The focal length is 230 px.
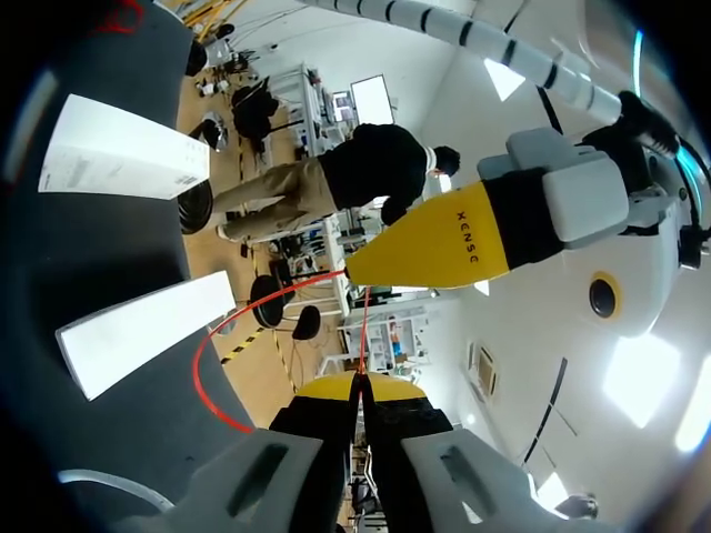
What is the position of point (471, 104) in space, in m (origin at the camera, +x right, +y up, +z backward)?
(1.472, 2.237, -2.286)

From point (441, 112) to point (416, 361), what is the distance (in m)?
4.985

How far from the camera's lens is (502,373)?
275.2cm

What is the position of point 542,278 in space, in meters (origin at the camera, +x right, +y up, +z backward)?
(1.755, -0.060, -1.774)

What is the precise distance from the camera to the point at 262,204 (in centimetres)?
220.1

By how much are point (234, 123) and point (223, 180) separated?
0.499 metres

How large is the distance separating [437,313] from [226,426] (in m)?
4.761

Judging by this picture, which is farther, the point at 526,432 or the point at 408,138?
the point at 526,432

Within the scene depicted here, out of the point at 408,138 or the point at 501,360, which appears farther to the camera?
the point at 501,360

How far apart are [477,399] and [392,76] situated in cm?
574.6

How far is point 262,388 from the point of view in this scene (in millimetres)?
1631

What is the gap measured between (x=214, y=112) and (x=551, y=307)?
11.322 feet

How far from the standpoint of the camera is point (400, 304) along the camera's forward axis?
16.035 ft

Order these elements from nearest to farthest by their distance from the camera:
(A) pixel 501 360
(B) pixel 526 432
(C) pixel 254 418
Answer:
(C) pixel 254 418 < (B) pixel 526 432 < (A) pixel 501 360

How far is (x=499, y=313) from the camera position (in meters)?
2.832

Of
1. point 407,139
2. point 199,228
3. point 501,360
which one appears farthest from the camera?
point 501,360

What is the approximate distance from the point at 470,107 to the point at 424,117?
2292mm

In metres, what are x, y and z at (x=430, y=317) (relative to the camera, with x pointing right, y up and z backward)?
(1.440, -0.942, -4.696)

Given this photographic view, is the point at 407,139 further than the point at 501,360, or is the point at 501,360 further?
the point at 501,360

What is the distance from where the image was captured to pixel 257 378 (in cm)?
159.5

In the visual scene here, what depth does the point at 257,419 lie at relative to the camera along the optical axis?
4.629 ft

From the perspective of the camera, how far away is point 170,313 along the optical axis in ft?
0.648

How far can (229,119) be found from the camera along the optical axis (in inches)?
60.90
